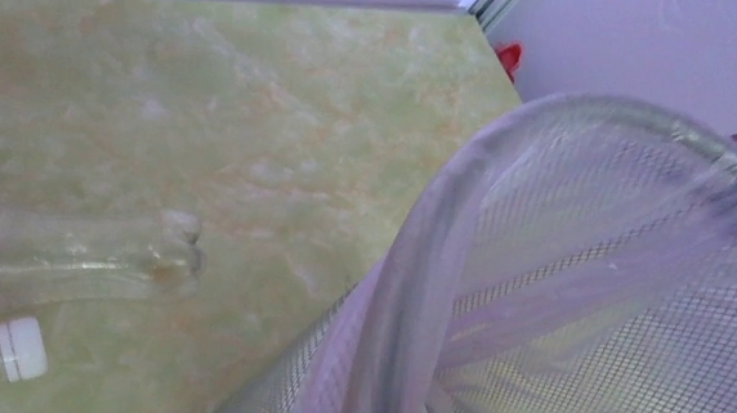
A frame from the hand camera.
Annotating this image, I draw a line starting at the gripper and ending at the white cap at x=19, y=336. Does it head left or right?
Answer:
left
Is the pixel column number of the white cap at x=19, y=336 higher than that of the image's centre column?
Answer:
no
